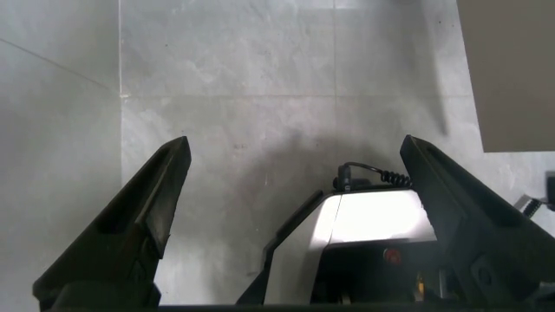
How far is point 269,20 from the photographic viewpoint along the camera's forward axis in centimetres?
70.5

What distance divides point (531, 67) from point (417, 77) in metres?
0.246

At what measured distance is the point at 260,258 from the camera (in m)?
0.739

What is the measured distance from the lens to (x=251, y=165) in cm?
73.3

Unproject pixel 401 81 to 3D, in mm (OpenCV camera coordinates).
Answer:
(329, -207, 744)

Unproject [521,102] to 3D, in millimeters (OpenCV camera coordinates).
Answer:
(484, -112, 552)

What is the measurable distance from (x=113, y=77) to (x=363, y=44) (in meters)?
0.625

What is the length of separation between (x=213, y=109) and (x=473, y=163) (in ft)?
2.340

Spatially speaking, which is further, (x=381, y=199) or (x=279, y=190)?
(x=279, y=190)

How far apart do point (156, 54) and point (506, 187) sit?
3.283 ft

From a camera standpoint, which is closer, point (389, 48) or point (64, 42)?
point (64, 42)

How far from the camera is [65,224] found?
0.519 metres

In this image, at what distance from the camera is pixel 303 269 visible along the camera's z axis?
0.518 metres

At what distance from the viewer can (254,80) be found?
0.720m

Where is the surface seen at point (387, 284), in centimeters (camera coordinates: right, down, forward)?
(20.6, 23.1, 52.1)

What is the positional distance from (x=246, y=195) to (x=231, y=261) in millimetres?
177

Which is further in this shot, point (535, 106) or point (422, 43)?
point (422, 43)

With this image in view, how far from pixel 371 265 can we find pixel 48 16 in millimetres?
707

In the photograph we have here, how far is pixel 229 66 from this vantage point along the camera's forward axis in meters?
0.714

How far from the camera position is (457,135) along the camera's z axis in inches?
30.10

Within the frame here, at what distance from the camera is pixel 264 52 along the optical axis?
0.714 meters
